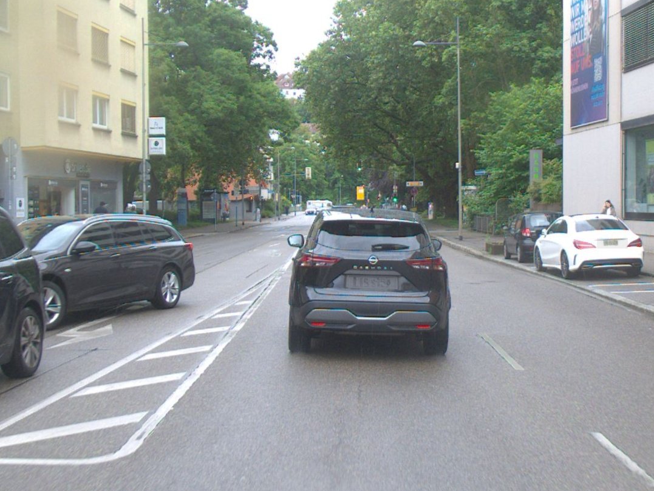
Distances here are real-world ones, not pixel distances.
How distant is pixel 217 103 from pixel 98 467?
5555 cm

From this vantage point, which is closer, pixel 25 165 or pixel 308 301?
pixel 308 301

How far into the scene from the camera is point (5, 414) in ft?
28.0

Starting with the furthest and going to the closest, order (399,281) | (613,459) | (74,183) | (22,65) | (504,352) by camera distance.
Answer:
1. (74,183)
2. (22,65)
3. (504,352)
4. (399,281)
5. (613,459)

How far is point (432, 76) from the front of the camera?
69.3 meters

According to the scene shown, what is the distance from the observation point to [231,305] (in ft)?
55.0

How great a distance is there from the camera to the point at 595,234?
21.8 m

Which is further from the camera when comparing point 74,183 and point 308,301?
point 74,183

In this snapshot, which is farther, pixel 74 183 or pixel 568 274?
pixel 74 183

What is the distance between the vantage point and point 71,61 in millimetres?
41112

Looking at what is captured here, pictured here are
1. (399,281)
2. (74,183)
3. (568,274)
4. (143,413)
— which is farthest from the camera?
(74,183)

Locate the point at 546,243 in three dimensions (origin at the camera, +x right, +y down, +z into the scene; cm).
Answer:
(551, -5, 2431)

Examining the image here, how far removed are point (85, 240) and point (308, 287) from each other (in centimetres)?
520

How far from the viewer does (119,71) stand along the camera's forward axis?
46.6 metres

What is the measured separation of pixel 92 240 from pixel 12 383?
17.8ft

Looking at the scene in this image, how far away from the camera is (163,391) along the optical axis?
9472 mm

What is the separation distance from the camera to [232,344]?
40.7 ft

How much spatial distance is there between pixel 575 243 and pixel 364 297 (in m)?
13.0

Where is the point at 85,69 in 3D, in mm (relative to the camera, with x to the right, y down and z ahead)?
(-10296, -7170, 42555)

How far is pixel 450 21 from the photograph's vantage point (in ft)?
213

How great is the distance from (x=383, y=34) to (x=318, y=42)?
20.3ft

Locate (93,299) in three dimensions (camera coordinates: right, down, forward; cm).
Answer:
(-325, 72, 1391)

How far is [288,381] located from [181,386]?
109 cm
